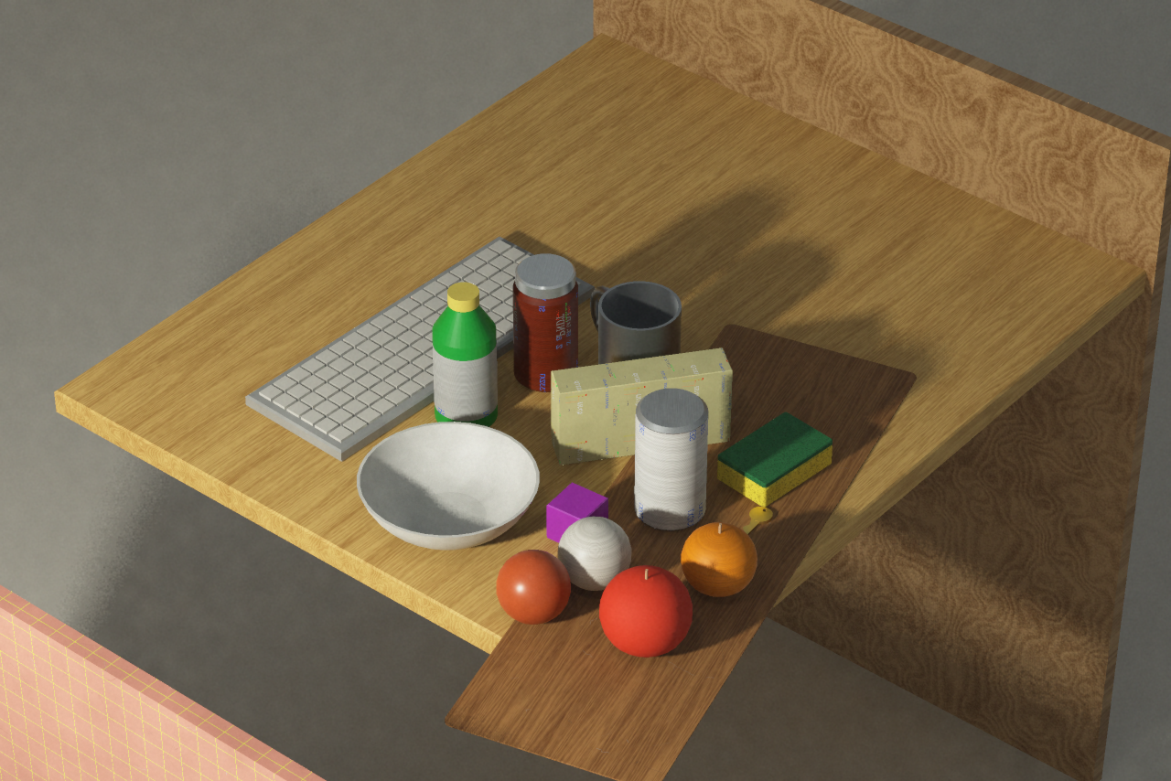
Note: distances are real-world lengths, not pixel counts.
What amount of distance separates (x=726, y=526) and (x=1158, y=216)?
65.1 centimetres

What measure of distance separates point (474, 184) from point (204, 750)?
1006mm

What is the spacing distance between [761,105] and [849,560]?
23.14 inches

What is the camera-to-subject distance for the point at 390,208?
12.152 ft

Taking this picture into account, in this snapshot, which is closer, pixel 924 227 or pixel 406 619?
pixel 924 227

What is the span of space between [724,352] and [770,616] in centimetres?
97.1

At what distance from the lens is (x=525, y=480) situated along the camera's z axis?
3.303 metres

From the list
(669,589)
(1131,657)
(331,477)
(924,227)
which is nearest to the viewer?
(669,589)

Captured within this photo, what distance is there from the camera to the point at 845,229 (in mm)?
3677

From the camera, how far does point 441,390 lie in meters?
3.389

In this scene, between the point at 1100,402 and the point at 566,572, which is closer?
the point at 566,572

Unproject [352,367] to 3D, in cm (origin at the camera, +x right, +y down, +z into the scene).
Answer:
(-22.6, -2.3, 346.3)

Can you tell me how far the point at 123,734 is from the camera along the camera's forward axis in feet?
9.731

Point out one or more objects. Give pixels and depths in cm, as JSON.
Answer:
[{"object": "bowl", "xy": [447, 484], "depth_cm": 334.1}, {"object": "ball", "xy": [533, 586], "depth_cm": 314.7}]

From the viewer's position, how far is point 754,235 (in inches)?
144.39

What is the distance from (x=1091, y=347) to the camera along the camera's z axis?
3.722m

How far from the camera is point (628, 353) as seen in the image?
3.408 meters

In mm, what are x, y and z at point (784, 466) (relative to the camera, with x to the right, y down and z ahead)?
(185, 71, 3320)
